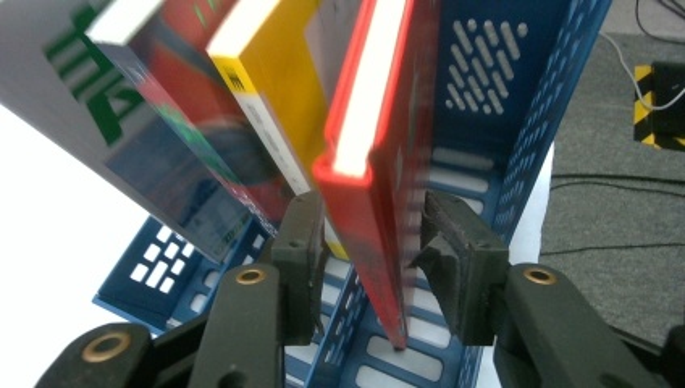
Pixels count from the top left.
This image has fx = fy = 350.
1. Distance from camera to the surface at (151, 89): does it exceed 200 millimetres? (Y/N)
N.
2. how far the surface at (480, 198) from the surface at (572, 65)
Approximately 196 millimetres.
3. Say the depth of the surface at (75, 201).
411 millimetres from the camera.
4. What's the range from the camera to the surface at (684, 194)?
924 millimetres or so.
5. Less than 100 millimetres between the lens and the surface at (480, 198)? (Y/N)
N.
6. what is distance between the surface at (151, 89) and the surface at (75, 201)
Best guess: 382 millimetres.
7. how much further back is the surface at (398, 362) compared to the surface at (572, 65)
Just about 132 millimetres.
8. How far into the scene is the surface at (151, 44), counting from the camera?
Around 113 millimetres.
